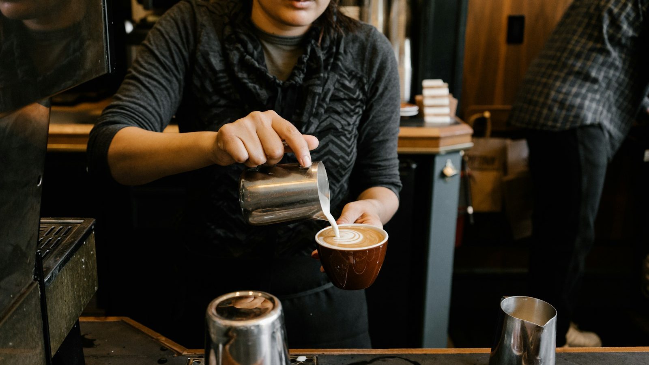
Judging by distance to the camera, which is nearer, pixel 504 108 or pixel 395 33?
pixel 395 33

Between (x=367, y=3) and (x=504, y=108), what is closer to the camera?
(x=367, y=3)

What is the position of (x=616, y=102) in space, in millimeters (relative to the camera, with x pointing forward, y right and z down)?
(2350, 1223, -334)

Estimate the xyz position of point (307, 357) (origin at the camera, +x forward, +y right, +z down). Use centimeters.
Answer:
(92, -3, 29)

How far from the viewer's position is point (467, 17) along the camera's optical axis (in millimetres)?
2967

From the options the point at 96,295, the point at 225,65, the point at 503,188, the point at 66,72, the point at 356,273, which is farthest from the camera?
the point at 503,188

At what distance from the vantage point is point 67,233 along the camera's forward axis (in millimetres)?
824

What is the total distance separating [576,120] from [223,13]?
1.59 m

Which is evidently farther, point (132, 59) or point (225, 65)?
point (132, 59)

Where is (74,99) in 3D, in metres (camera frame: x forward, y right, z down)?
(2.38, -1.06, -0.35)

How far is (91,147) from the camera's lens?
116cm

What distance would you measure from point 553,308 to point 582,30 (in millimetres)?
1726

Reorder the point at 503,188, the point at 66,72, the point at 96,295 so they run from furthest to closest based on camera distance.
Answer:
the point at 503,188 → the point at 96,295 → the point at 66,72

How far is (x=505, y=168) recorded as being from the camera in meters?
2.68

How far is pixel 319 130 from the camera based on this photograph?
130cm

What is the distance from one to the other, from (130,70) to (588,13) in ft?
6.18

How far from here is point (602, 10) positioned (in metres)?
2.21

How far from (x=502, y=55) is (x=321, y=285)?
2138 mm

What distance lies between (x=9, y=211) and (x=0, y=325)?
4.4 inches

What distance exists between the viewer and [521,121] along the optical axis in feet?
7.98

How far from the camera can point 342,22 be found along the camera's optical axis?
1355 mm

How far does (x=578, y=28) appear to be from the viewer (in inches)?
91.1

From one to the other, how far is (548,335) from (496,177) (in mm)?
1926
